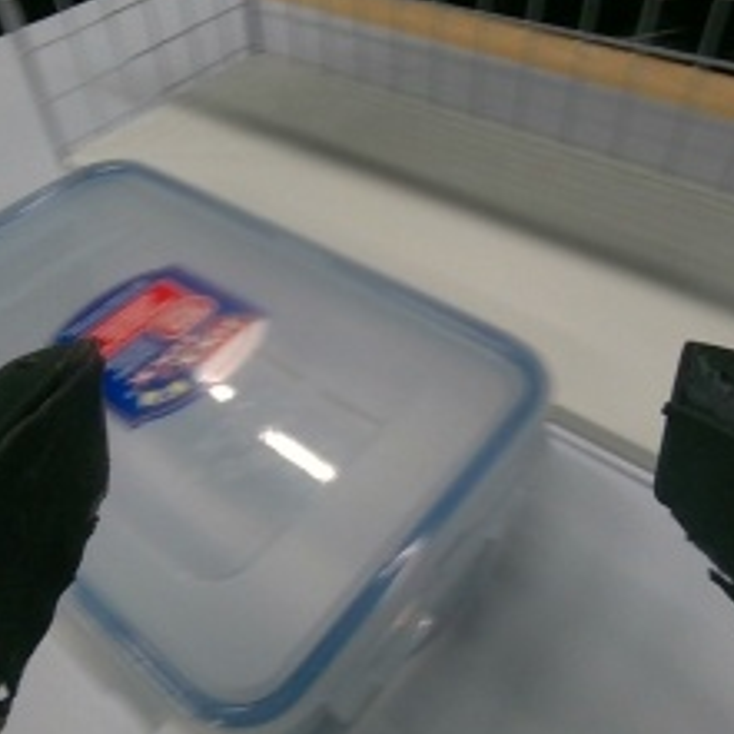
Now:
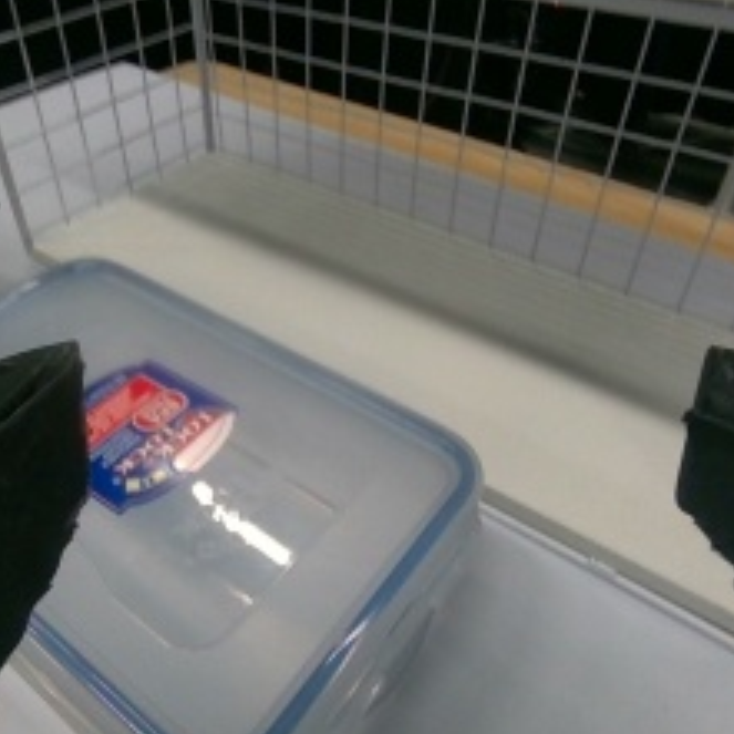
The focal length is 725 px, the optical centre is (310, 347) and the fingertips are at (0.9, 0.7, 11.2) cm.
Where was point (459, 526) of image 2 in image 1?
[523, 447]
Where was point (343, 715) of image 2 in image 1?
[383, 656]
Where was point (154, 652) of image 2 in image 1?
[166, 583]
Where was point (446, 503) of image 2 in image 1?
[509, 419]
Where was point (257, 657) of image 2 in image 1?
[284, 590]
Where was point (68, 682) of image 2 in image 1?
[72, 618]
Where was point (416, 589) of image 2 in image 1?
[471, 517]
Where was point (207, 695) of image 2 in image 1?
[225, 630]
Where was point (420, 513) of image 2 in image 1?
[477, 429]
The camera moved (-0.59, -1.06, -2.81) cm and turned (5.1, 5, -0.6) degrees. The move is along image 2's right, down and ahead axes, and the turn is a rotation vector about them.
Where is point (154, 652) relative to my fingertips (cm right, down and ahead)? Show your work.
Same point in image 1: (166, 583)
Lens distortion: small
With the camera's turn undone = (166, 583) rotated by (-5.1, -5, 0.6) degrees = (90, 661)
Parallax in x = 90 − 154 = -64 px
Pixels from centre = 90 − 310 = -220 px
Depth = (focal length × move right − pixels from centre × move ahead) ÷ parallax = (725 × (-0.59) − (-220) × (-2.81)) ÷ (-64) = (-427.75 − 618.2) ÷ (-64) = -1045.95 ÷ (-64) = 16.3 cm
Right of the camera = (x − centre x) × depth ÷ focal length = (154 − 310) × 16.3 ÷ 725 = -3.5 cm
Down from the camera = (y − centre y) × depth ÷ focal length = (652 − 347) × 16.3 ÷ 725 = 6.9 cm
From the fingertips = (right, down, depth) − fingertips = (-3.5, 6.9, 16.3) − (0.9, 0.7, 11.2) = (-4.4, 6.2, 5.1) cm
Between the fingers? no
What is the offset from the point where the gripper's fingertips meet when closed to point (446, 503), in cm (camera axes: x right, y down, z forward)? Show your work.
Same point in image 1: (509, 419)
Lens distortion: small
With the camera's turn undone = (509, 419) rotated by (-5.1, -5, 0.6) degrees = (443, 485)
Parallax in y = 485 − 503 = -18 px
Pixels from centre = 485 − 347 = 138 px
Depth = (focal length × move down − pixels from centre × move ahead) ÷ parallax = (725 × (-1.06) − 138 × (-2.81)) ÷ (-18) = (-768.5 − (-387.78)) ÷ (-18) = -380.72 ÷ (-18) = 21.2 cm
Right of the camera = (x − centre x) × depth ÷ focal length = (446 − 310) × 21.2 ÷ 725 = 4.0 cm
Down from the camera = (y − centre y) × depth ÷ focal length = (503 − 347) × 21.2 ÷ 725 = 4.6 cm
From the fingertips = (right, down, depth) − fingertips = (4.0, 4.6, 21.2) − (0.9, 0.7, 11.2) = (3.1, 3.9, 10.0) cm
Between the fingers? no
